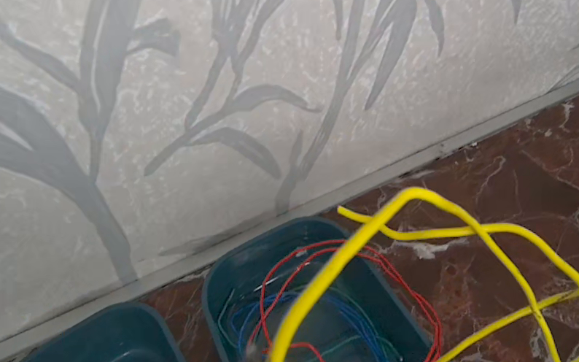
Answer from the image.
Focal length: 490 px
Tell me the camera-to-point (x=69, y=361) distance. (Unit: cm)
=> 49.2
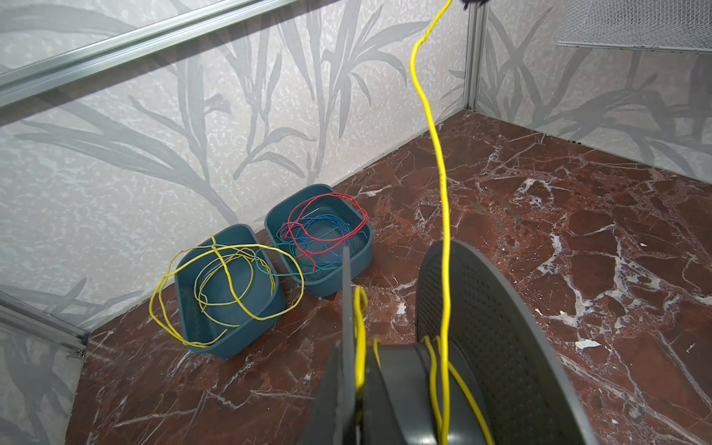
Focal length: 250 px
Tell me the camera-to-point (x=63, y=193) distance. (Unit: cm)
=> 43.6
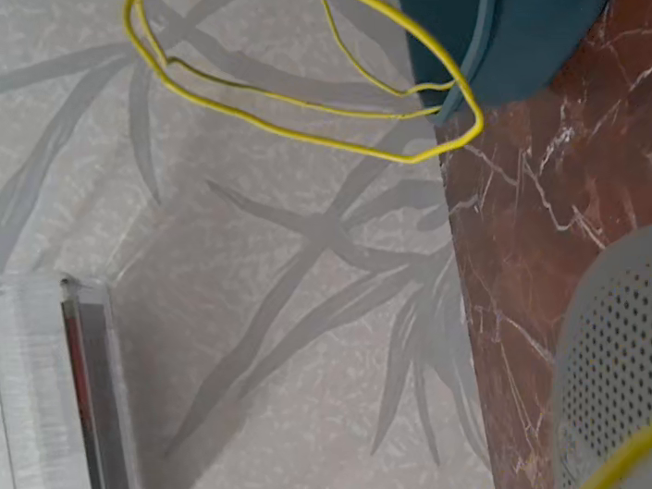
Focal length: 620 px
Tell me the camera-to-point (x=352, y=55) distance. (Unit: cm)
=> 70.3
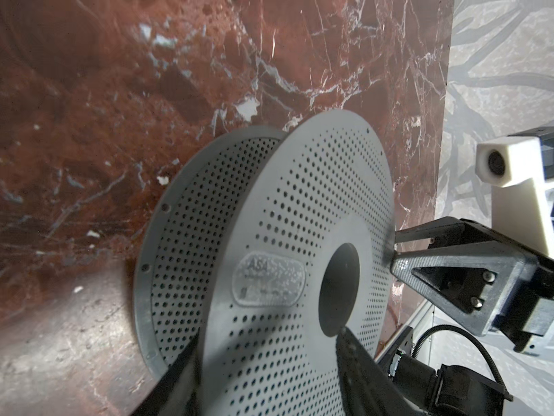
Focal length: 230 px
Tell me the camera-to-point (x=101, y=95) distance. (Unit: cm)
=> 11.2
